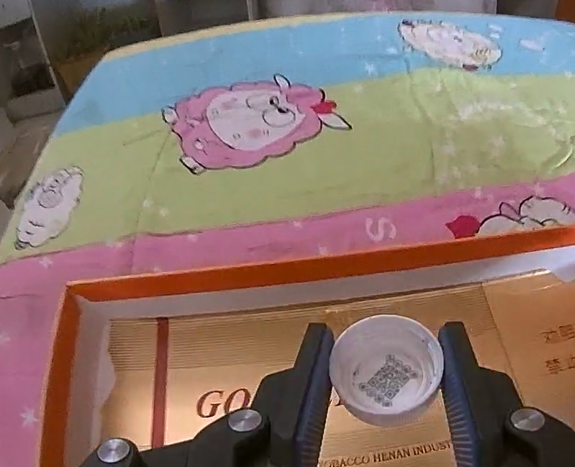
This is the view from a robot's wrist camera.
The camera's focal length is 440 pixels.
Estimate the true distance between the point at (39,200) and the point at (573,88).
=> Roughly 0.421 m.
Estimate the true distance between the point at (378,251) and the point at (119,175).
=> Roughly 0.190 m.
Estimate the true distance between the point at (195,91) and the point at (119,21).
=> Roughly 1.478 m.
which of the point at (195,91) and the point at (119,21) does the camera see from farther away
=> The point at (119,21).
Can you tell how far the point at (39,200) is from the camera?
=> Roughly 0.275 m.
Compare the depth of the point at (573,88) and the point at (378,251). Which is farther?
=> The point at (573,88).
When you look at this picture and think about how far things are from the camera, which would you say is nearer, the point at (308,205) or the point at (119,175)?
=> The point at (308,205).
